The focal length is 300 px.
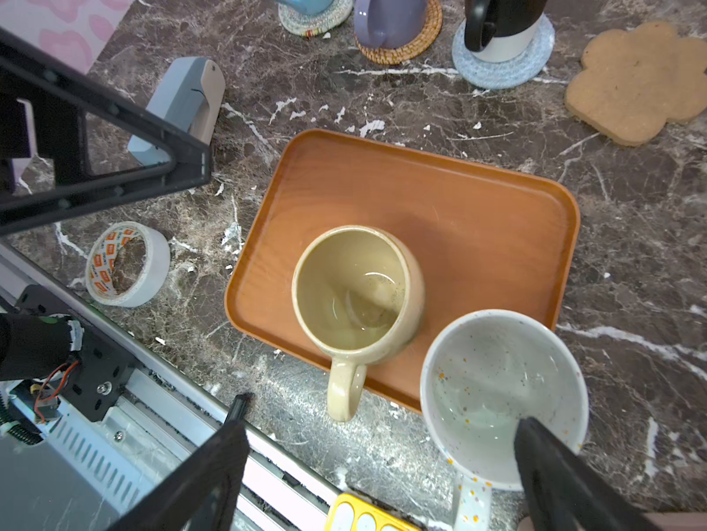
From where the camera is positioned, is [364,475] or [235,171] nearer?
[364,475]

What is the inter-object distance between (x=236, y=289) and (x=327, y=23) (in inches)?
12.97

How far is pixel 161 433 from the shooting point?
32.6 cm

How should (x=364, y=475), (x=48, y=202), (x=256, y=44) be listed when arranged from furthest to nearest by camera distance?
(x=256, y=44) → (x=364, y=475) → (x=48, y=202)

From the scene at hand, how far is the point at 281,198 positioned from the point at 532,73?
29.4cm

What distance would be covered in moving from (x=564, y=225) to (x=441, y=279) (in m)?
0.119

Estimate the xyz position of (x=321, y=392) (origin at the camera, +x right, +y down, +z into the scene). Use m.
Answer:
(-0.029, 0.113, 0.288)

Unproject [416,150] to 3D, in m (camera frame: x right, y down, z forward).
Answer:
(0.066, -0.110, 0.300)

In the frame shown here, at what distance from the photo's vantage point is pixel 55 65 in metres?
0.098

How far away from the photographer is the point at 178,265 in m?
0.369

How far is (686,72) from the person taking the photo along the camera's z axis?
0.817 feet

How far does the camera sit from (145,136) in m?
0.116

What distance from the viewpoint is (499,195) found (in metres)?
0.277

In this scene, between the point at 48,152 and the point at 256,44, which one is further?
the point at 256,44

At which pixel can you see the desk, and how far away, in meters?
[691,275], 0.222 meters

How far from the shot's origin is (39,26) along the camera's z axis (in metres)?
0.496

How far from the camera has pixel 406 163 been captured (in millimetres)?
312

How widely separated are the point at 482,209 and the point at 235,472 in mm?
269
